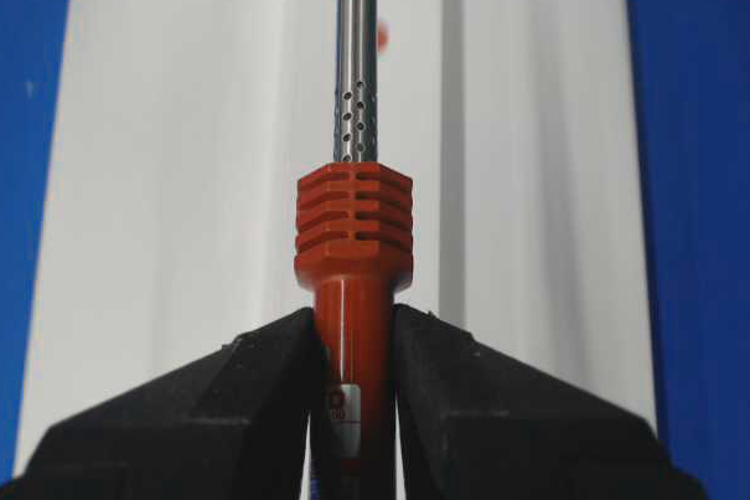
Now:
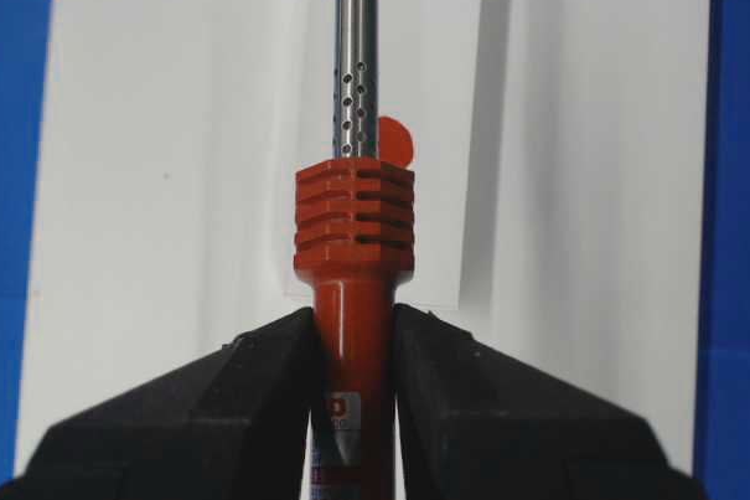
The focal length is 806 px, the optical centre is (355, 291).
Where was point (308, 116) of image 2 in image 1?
hidden
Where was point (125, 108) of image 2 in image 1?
[112, 327]
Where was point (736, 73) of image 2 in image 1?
[671, 276]
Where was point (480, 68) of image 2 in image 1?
[442, 279]
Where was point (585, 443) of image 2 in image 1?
on the gripper
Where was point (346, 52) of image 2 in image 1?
moved
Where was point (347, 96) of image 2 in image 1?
moved
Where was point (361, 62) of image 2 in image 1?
moved
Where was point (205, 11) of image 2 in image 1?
[187, 235]
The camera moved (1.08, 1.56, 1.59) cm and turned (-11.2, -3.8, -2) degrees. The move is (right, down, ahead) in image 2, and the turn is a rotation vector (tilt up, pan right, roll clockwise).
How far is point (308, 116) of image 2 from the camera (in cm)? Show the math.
Match in image 1: hidden, so can't triangulate
Depth by eye: about 25.7 cm
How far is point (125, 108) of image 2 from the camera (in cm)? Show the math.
Match in image 1: (112, 327)
Lens distortion: small
Corrected for the turn = (112, 327) rotated by (11.2, 3.8, 2) degrees = (169, 162)
Parallax in y = 162 - 108 = 54 px
Pixels from centre = 162 - 291 = -129 px
Depth = (focal length * move down - pixels from centre * move ahead) / parallax = (806 * 1.56 - (-129) * 1.59) / 54 = (1257.36 - (-205.11)) / 54 = 1462.47 / 54 = 27.1 cm
